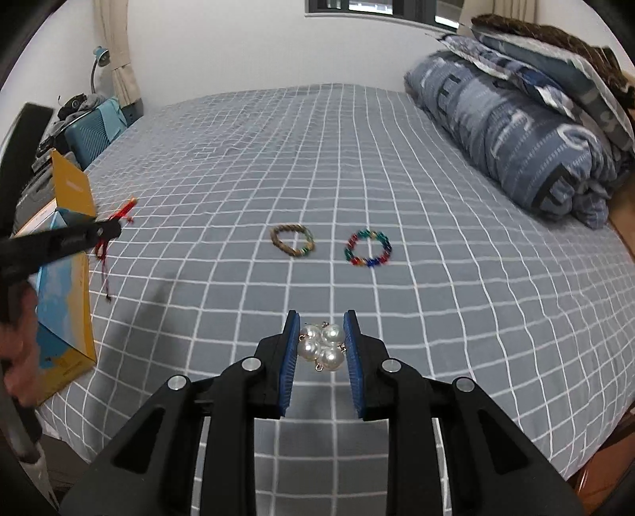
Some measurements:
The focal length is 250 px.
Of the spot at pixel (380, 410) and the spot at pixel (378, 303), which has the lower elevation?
The spot at pixel (378, 303).

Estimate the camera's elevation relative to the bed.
22.3 cm.

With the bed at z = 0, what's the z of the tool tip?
10.4 cm.

